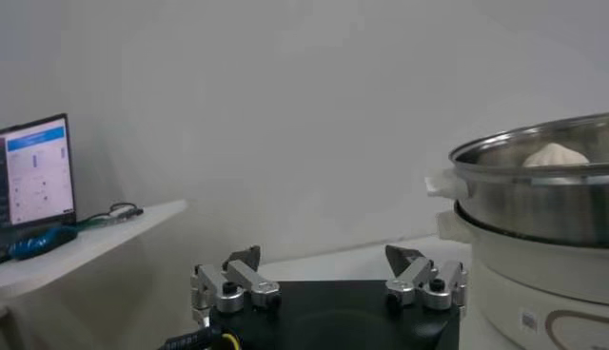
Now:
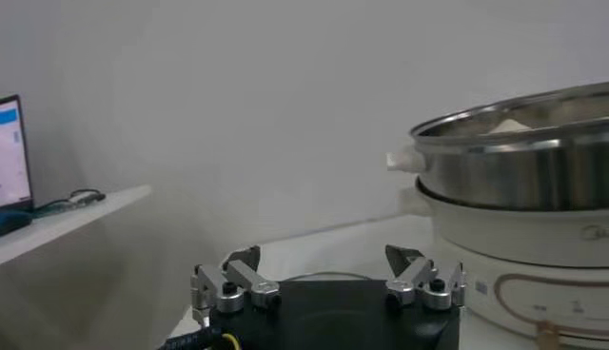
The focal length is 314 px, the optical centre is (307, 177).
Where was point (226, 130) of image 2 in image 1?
[258, 148]
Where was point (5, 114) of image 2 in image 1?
[52, 131]
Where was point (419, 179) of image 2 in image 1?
[458, 203]
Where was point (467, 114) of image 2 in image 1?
[508, 136]
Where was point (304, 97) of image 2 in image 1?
[334, 116]
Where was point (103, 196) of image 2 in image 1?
[141, 211]
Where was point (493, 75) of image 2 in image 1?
[530, 94]
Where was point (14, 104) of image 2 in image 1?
[62, 122]
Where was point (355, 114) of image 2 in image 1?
[386, 133]
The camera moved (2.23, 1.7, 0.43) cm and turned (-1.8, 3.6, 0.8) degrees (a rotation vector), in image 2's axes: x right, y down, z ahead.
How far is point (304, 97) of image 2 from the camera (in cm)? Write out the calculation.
In image 1: (334, 116)
Lens distortion: small
Without the rotation = (334, 116) rotated by (1.8, -3.6, -0.8) degrees = (313, 106)
Parallax in x = 313 - 304 = 9 px, too small to triangulate
Depth: about 68.4 cm
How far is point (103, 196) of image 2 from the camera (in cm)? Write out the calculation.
In image 1: (141, 211)
Lens distortion: small
Without the rotation = (141, 211) rotated by (1.8, -3.6, -0.8) degrees = (116, 205)
Parallax in x = 116 - 103 = 13 px
Pixels from centre = 116 - 307 = -191 px
Depth = (focal length * move right - pixels from centre * move ahead) / parallax = (314 * 2.23 - (-191) * 0.43) / 13 = (700.22 - (-82.13)) / 13 = 782.35 / 13 = 60.2 cm
